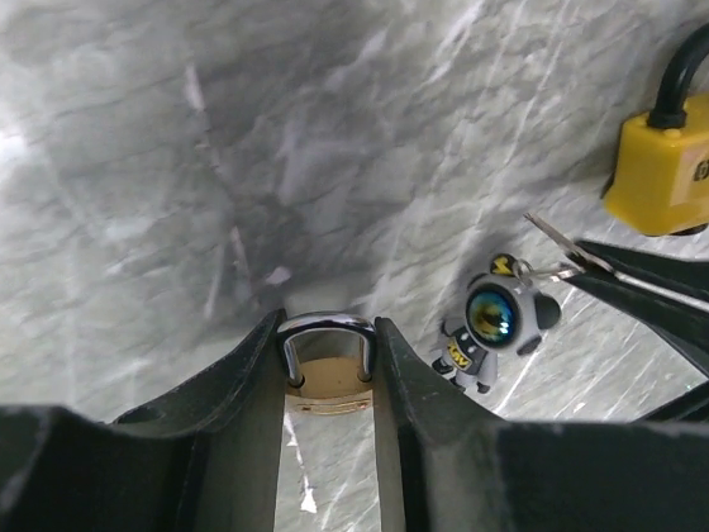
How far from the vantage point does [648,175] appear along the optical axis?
0.16 metres

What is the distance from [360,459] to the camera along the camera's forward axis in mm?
226

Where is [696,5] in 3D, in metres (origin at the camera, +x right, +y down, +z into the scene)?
(0.103, -0.078, 0.148)

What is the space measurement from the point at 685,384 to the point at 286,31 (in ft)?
1.34

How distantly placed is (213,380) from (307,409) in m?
0.07

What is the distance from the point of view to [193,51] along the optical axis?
9.8 centimetres

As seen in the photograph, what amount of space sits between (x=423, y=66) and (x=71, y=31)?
0.08 metres

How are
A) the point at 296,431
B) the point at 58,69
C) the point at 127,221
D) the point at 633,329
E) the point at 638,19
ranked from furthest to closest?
the point at 633,329, the point at 296,431, the point at 638,19, the point at 127,221, the point at 58,69

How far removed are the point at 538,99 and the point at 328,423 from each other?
0.14m

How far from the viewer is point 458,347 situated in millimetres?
180

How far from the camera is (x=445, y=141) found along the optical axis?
0.452ft

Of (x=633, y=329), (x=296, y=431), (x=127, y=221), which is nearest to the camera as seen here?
(x=127, y=221)

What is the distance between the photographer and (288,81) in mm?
109

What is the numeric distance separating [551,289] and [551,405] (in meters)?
0.11

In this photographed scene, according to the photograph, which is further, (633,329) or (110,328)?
(633,329)

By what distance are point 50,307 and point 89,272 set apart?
0.01 metres

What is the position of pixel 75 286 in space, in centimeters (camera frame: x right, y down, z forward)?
(-6.6, 0.5, 11.6)

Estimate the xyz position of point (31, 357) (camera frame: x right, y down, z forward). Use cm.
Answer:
(-8.1, 2.3, 12.3)

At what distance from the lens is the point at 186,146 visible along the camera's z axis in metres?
0.11

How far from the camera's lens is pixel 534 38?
0.13 meters

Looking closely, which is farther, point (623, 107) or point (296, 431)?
point (296, 431)

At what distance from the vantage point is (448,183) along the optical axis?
0.15 metres

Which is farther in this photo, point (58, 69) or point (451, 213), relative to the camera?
point (451, 213)
